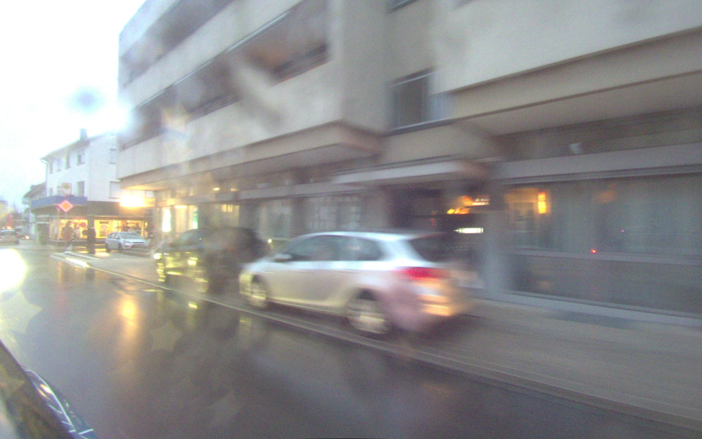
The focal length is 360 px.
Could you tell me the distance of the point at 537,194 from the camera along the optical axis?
6.66 metres

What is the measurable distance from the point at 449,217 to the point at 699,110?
14.8 feet

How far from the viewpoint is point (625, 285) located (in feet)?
19.0

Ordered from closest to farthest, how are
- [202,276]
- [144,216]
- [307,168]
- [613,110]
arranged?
[613,110]
[202,276]
[307,168]
[144,216]

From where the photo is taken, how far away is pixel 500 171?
22.8ft

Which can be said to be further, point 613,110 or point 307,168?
point 307,168

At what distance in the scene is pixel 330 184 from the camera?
9956mm

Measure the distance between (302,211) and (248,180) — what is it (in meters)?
3.27

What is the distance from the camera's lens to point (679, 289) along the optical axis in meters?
5.38

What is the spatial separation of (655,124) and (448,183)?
3457 millimetres

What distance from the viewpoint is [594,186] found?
5.98 m

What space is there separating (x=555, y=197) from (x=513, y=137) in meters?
1.38

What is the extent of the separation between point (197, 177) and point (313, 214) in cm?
515

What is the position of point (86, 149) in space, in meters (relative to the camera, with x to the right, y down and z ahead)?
(-25.19, -6.50, 35.53)

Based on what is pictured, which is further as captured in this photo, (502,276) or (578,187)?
(502,276)

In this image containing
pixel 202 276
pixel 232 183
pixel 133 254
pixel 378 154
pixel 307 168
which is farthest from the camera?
pixel 133 254

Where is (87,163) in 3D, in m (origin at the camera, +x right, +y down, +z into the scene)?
(-24.93, -5.13, 35.19)

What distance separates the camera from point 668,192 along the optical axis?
561 cm

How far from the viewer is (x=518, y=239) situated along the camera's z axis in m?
7.03

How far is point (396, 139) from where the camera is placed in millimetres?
8803

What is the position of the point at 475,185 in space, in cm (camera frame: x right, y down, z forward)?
(284, -70, 797)

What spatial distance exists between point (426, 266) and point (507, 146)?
371 centimetres

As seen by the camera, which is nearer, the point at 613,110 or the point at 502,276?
the point at 613,110
